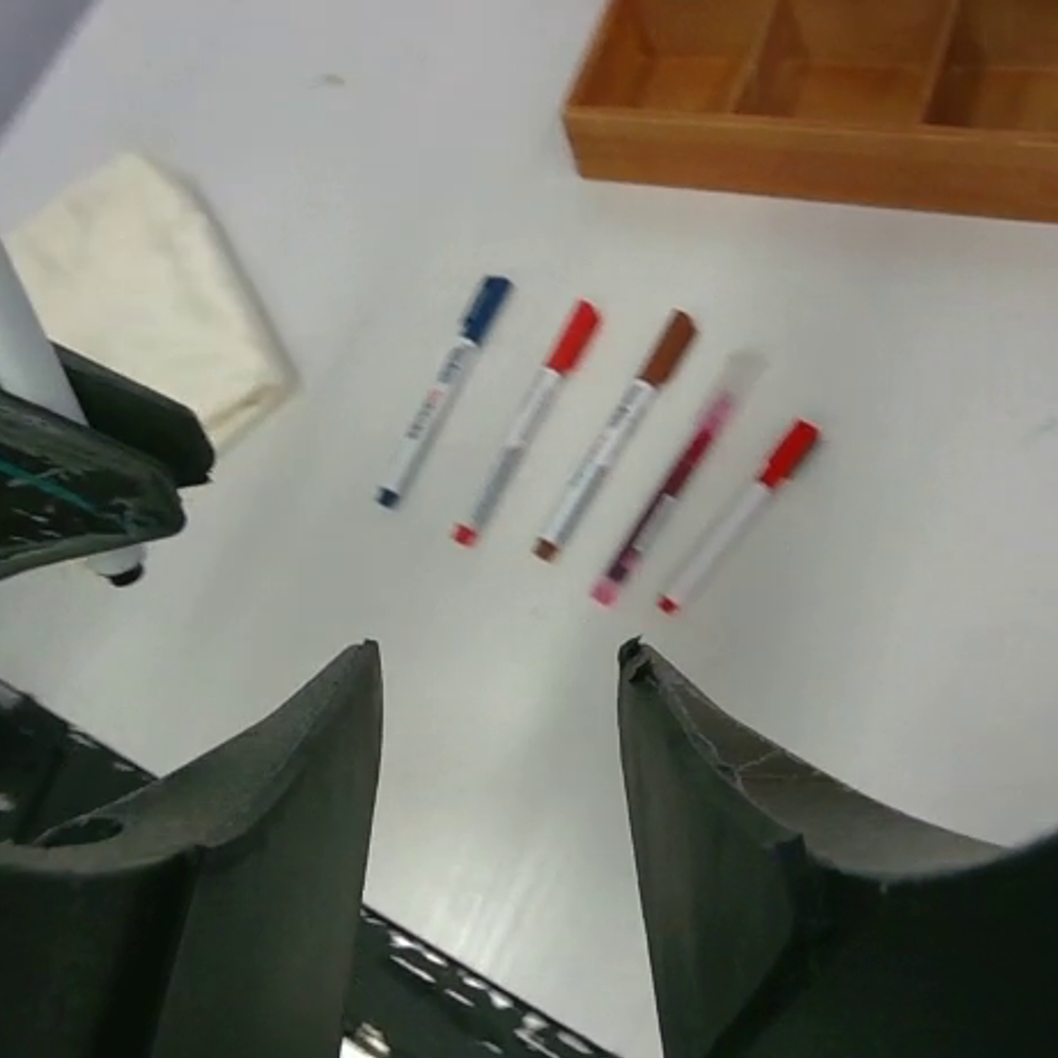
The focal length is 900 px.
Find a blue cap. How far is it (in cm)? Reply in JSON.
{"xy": [496, 288], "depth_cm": 47.9}
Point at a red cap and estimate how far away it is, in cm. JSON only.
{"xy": [584, 322], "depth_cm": 45.5}
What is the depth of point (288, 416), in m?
0.499
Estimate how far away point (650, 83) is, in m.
0.501
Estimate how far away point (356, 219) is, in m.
0.535
